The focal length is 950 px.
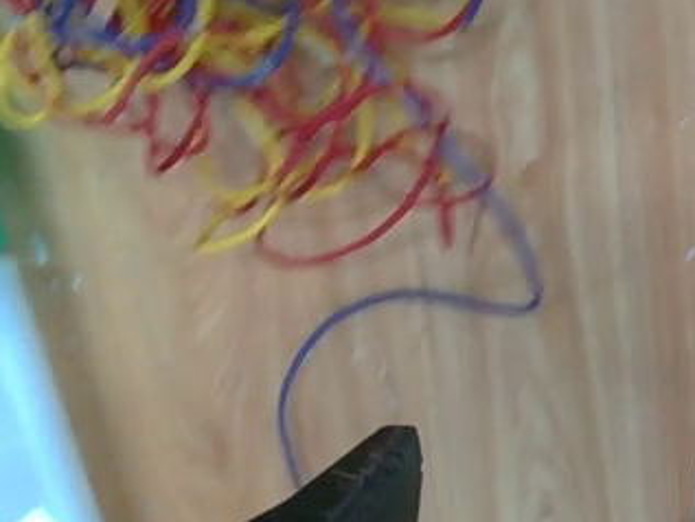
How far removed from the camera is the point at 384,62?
224mm

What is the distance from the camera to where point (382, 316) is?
0.793ft

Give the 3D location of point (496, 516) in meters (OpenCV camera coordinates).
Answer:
(0.039, 0.067, 0.243)

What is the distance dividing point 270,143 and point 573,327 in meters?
0.086

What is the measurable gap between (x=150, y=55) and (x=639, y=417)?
0.464ft

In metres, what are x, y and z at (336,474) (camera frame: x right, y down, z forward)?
(-0.001, 0.027, 0.123)

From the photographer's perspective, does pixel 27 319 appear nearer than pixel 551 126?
No

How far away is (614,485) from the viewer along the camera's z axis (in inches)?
8.97

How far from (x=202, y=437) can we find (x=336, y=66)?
0.110m

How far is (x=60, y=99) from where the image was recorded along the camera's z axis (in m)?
0.255

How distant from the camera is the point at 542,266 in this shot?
221mm

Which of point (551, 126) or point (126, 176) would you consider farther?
point (126, 176)

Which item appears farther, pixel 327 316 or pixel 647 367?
pixel 327 316

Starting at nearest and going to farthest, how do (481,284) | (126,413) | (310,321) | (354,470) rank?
(354,470)
(481,284)
(310,321)
(126,413)

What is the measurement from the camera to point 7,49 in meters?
0.249

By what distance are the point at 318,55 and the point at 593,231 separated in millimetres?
75

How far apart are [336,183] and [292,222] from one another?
16mm

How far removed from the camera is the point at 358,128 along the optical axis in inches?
9.09

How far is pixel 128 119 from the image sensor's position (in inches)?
9.96

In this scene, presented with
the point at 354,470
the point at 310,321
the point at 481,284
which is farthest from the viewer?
the point at 310,321

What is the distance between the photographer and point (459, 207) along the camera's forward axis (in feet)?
0.741

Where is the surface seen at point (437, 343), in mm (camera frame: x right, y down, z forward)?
(23, 21, 237)
